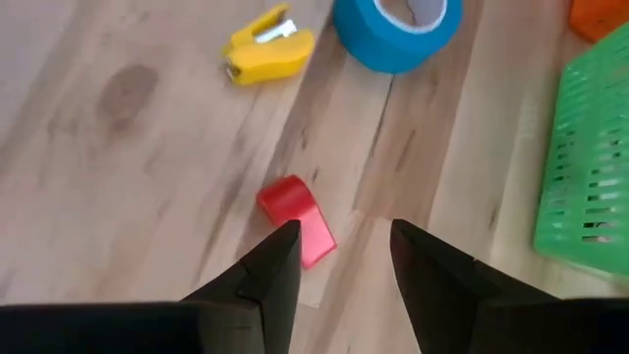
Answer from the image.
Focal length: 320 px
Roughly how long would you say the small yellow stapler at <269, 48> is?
3.8 centimetres
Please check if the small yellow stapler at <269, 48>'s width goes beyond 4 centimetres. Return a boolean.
false
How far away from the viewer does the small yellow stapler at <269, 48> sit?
13.5 centimetres
